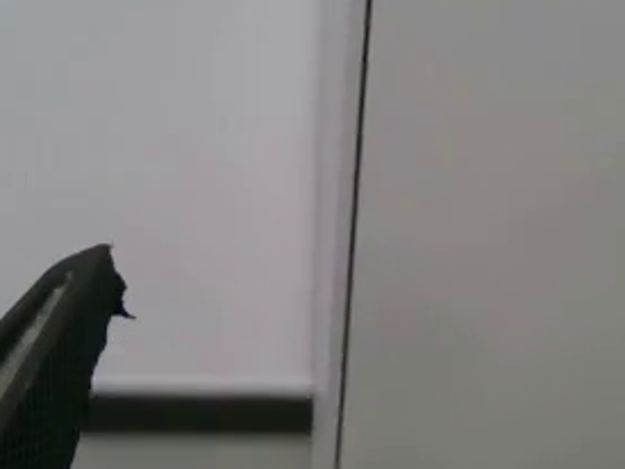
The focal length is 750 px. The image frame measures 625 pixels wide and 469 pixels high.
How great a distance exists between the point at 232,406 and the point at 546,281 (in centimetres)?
44.0

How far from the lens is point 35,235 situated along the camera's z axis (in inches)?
27.61

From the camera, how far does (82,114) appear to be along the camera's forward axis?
25.74 inches

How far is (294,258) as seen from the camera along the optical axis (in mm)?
718

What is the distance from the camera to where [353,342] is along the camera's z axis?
0.462m

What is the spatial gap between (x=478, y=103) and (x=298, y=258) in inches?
13.84

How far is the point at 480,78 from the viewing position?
38.4cm

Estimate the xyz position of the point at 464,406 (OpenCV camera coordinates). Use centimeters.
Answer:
(10.3, 11.7, 49.4)

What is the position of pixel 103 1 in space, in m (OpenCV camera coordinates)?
(-0.166, -0.184, 0.615)

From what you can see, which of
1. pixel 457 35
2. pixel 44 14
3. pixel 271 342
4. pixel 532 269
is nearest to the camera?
pixel 457 35

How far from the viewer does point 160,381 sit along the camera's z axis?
30.64 inches

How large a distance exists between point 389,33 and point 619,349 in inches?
10.21

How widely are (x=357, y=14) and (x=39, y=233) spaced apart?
44.7cm

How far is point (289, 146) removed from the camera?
26.28 inches

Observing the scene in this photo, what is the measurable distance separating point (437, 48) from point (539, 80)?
0.189 ft

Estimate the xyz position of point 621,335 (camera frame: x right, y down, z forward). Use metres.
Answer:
(0.200, 0.065, 0.470)

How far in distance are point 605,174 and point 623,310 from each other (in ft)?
0.325

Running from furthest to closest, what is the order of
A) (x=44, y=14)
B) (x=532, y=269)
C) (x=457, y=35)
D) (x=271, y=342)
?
(x=271, y=342), (x=44, y=14), (x=532, y=269), (x=457, y=35)

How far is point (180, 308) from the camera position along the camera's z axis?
74.1cm

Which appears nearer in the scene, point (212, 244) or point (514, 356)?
point (514, 356)

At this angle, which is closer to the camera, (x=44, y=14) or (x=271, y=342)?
(x=44, y=14)

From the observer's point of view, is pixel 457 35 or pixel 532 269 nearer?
pixel 457 35

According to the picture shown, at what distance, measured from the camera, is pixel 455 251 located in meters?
0.434
